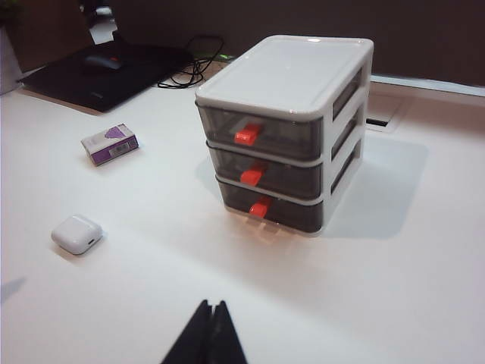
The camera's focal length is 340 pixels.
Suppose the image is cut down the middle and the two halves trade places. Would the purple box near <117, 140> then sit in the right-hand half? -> Yes.
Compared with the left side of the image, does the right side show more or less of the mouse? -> Less.
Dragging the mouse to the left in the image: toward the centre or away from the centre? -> Away from the centre.
